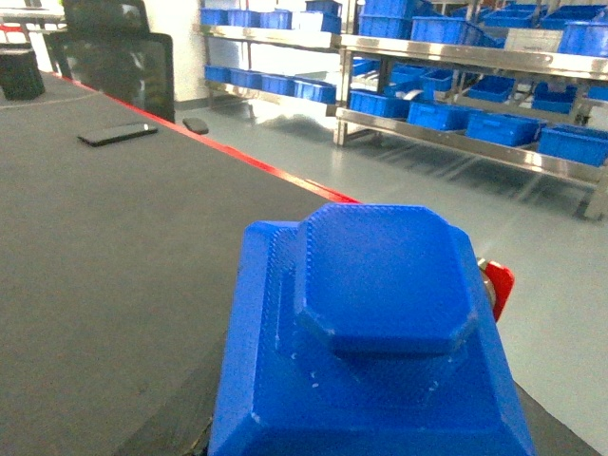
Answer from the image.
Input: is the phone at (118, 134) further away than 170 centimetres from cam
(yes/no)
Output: No.
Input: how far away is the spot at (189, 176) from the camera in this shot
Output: 73.8 centimetres.
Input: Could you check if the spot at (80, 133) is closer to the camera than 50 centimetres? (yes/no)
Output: No.
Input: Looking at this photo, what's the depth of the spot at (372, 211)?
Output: 7.3 centimetres.
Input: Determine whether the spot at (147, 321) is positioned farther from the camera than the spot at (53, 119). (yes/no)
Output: No.
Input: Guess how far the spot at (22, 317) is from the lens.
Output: 38.5 centimetres.
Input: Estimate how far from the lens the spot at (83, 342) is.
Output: 36.1 centimetres.
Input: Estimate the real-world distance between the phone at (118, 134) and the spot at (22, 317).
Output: 64.3 centimetres.
